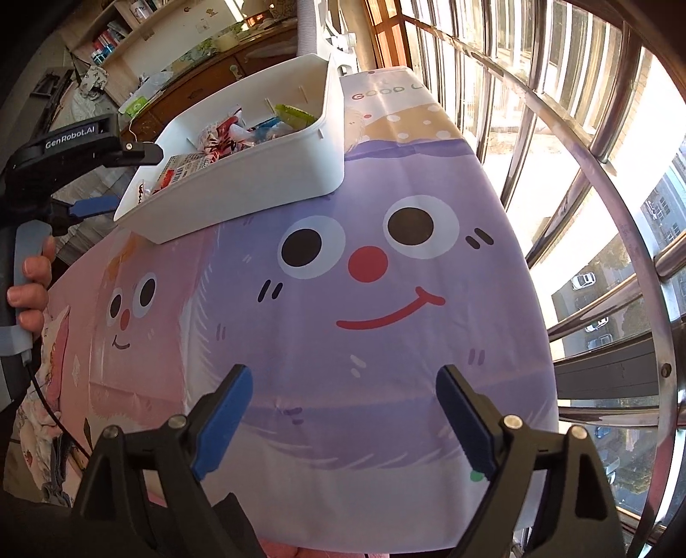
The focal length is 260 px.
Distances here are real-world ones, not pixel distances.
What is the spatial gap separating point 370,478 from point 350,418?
5.1 cm

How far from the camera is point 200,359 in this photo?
231mm

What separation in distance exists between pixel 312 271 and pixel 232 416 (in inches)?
6.24

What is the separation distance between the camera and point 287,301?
226 millimetres

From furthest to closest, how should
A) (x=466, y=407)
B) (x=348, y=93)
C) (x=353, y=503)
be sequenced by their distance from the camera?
(x=348, y=93) > (x=353, y=503) > (x=466, y=407)

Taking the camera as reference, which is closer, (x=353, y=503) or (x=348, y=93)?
(x=353, y=503)

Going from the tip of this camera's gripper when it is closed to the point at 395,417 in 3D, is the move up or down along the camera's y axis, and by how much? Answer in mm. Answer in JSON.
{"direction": "down", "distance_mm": 51}

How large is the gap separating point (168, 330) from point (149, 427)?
0.419ft

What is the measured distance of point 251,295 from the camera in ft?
0.78

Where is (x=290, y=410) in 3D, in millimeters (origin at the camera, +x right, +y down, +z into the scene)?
(-42, 92, 192)

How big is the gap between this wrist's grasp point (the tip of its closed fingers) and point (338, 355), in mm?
69

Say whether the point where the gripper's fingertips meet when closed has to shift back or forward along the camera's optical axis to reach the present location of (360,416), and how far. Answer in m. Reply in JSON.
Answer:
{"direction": "forward", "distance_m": 0.049}

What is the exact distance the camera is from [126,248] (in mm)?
364

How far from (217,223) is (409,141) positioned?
250mm

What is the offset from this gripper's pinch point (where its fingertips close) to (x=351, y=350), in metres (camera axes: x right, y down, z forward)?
(0.005, 0.006, 0.067)

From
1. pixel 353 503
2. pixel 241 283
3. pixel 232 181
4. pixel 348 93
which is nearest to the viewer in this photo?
pixel 353 503

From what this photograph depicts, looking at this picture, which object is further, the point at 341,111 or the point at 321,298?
the point at 341,111

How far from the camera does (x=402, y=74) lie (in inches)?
12.74

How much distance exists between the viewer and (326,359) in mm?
199

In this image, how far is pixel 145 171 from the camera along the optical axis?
29.3 centimetres

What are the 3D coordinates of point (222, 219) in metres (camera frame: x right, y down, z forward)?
(-0.143, -0.089, 0.278)

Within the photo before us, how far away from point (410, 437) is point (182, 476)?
15.7 cm

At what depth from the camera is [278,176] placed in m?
0.22

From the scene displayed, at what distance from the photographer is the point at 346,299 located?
212mm

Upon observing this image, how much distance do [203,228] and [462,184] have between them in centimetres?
30.6

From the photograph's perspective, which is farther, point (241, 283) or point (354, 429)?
point (241, 283)

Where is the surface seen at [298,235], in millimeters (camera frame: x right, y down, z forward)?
(-44, -58, 247)
